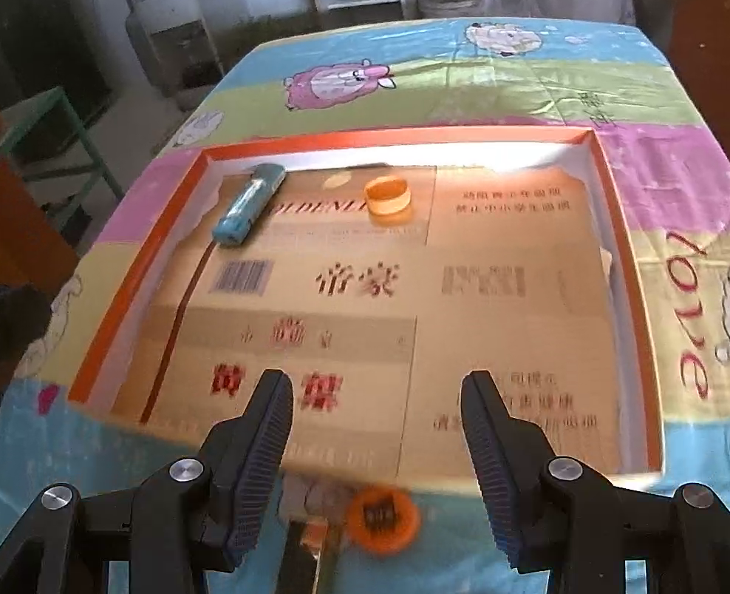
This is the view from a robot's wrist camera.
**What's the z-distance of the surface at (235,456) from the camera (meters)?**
Approximately 0.087m.

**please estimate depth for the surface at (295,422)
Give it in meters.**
Around 0.223m.

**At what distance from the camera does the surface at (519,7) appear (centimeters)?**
The camera is 101.0cm from the surface at (519,7).

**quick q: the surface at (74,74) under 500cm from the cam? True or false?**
true

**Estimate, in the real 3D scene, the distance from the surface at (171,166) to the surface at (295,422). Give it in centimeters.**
30.1cm

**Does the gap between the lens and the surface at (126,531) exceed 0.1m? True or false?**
false

